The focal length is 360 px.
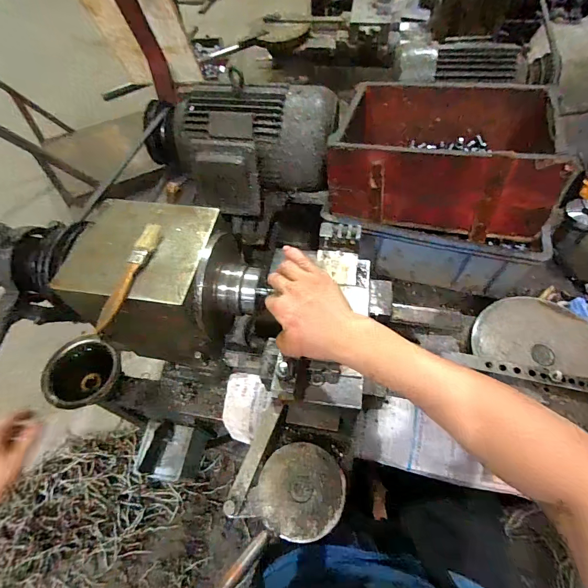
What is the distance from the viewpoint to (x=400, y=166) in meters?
0.568

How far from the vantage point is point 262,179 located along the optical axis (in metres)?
0.681

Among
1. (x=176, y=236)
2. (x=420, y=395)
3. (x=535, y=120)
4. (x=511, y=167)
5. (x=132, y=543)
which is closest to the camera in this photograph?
(x=420, y=395)

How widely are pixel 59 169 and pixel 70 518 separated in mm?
1521

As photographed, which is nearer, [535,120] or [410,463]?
[410,463]

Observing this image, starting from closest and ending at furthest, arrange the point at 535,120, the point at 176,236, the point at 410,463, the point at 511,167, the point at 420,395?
the point at 420,395
the point at 176,236
the point at 511,167
the point at 410,463
the point at 535,120

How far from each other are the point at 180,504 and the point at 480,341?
1.104 meters

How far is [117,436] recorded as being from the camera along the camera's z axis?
1257mm

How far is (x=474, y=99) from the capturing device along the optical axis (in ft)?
2.187

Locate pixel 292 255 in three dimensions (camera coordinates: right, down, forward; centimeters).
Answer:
(-0.2, -4.4, 40.9)

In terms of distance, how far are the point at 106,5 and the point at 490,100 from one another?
79.1cm

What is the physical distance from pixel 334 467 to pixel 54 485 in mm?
1112

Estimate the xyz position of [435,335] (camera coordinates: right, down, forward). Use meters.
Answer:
(0.228, 0.067, 0.577)

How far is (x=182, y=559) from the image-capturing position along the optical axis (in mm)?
1116

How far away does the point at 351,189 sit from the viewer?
0.624 meters

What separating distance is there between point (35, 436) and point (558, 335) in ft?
2.388

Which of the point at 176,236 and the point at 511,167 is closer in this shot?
the point at 176,236

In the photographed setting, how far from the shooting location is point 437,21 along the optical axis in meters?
1.009

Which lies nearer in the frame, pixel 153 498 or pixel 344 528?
pixel 344 528

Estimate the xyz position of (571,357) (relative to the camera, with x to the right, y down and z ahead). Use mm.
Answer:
(388, 88, 501)

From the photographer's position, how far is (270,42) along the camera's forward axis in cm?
110.5

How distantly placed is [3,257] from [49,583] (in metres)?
1.146

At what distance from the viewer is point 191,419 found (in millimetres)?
660
